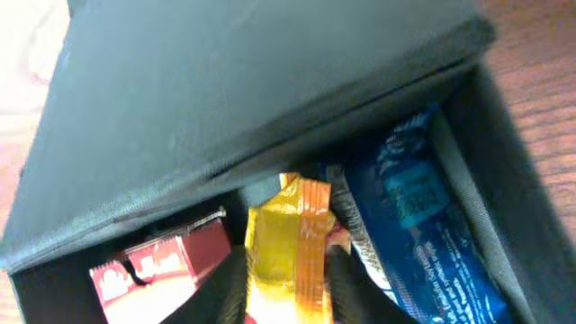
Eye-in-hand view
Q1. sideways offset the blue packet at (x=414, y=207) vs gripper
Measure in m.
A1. Right 0.04 meters

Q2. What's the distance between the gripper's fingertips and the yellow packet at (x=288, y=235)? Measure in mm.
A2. 12 millimeters

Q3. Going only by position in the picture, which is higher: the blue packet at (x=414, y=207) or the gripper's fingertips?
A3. The blue packet at (x=414, y=207)

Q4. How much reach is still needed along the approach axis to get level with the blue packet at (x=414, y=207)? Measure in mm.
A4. 11 millimeters

